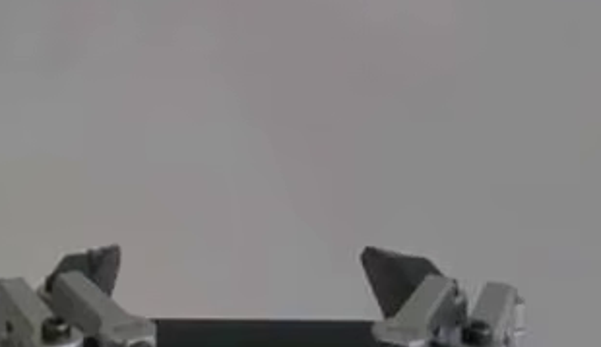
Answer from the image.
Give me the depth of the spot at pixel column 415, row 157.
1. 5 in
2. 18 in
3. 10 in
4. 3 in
2.

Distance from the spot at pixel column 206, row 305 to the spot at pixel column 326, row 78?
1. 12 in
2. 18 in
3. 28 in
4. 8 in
4.

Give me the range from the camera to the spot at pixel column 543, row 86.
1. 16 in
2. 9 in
1.

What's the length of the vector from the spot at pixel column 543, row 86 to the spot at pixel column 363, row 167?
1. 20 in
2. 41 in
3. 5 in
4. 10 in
3.

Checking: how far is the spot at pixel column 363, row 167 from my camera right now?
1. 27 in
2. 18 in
2.

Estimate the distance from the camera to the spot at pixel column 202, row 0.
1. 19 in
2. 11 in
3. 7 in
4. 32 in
1.

